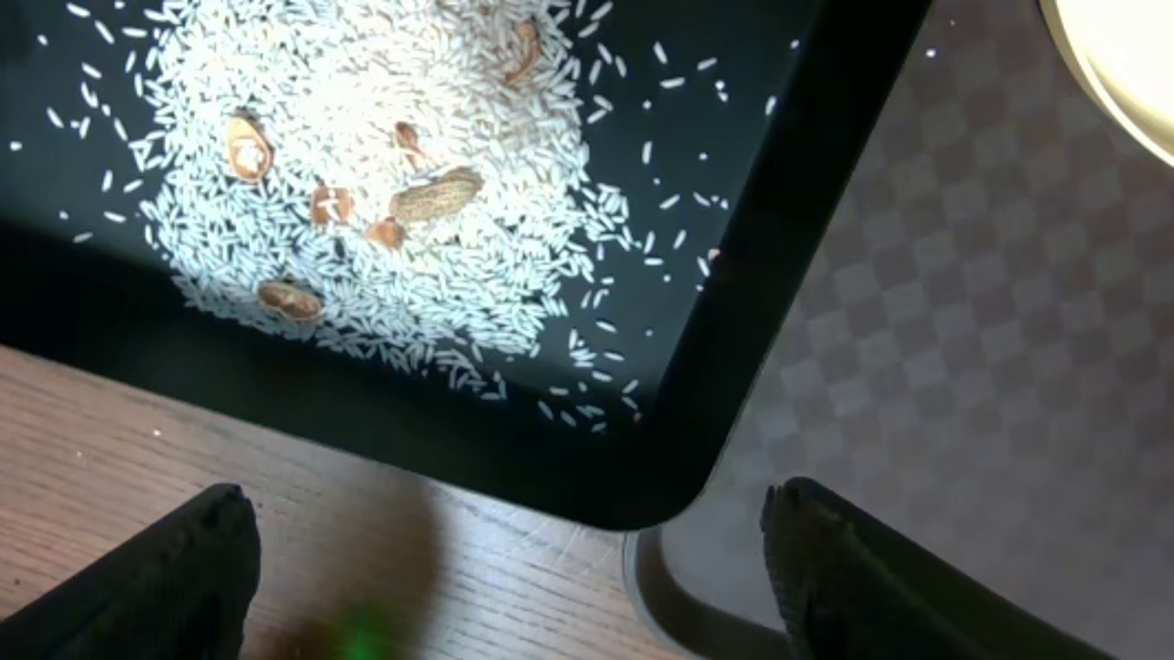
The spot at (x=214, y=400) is 37 mm above the work surface.
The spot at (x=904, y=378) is 0 mm above the work surface.
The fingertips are 135 mm off the work surface.
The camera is 216 mm above the work surface.
